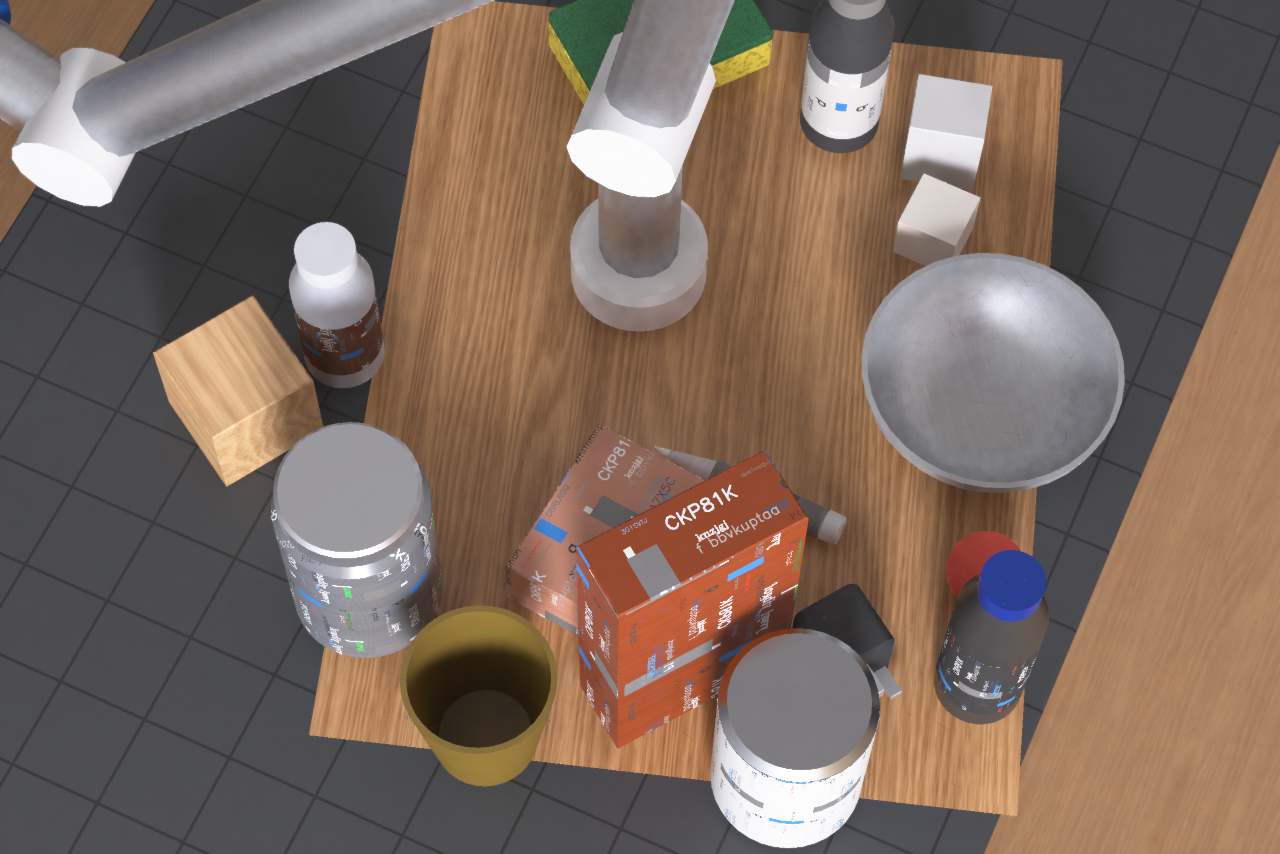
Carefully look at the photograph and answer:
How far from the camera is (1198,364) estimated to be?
2.53 m

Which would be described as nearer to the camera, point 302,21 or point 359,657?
point 302,21

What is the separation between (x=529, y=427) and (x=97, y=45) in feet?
4.43

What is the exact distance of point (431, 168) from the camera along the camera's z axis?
4.964 feet

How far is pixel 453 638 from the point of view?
133.1 cm

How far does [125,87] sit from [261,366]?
0.15m

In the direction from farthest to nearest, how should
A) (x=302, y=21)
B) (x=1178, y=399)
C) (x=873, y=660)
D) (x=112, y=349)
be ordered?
(x=1178, y=399)
(x=112, y=349)
(x=873, y=660)
(x=302, y=21)

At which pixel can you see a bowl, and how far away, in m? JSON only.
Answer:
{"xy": [992, 372], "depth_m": 1.459}

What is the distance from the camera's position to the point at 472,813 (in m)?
1.36

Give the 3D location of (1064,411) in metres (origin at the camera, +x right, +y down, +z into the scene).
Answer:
(0.220, -0.008, 1.444)

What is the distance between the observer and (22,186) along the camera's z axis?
2.60 m

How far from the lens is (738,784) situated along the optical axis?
129.4 centimetres

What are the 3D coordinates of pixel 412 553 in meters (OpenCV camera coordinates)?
(-0.106, 0.059, 1.301)

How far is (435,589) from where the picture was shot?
4.500ft

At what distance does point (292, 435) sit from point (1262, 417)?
1.30 metres

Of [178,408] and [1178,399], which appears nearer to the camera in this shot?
[178,408]

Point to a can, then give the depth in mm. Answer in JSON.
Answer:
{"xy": [793, 737], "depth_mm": 1260}

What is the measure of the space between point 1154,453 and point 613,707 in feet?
4.13

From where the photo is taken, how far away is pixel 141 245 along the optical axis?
1491 millimetres
